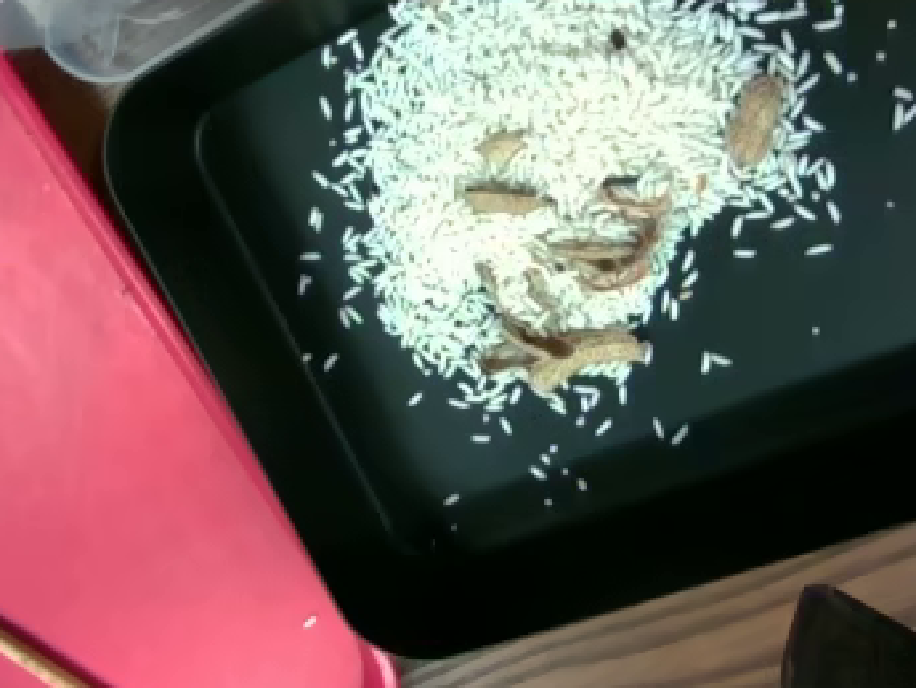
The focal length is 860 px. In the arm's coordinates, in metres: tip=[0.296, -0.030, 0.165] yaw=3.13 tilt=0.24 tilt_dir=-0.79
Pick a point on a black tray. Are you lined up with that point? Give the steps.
Black tray: at (877, 421)
Spot straight below the gripper: (471, 280)
Gap right in the picture: about 0.117 m
Gap up in the picture: about -0.036 m
Picture right, in the arm's axes = (cos(yaw), sin(yaw)) = (cos(3.13), sin(3.13)) = (-1.000, 0.012)
Picture up, in the arm's axes = (-sin(yaw), cos(yaw)) = (-0.012, -1.000)
Move = gap right * picture right + gap up * picture up = 0.117 * (-1.000, 0.012) + (-0.036) * (-0.012, -1.000) = (-0.117, 0.037) m
Goal = tip + move = (0.296, -0.030) + (-0.117, 0.037) = (0.179, 0.007) m
Length of the move = sqrt((-0.117)^2 + 0.037^2) = 0.123 m
Lined up (within 0.02 m)? 0.123 >= 0.02, so no
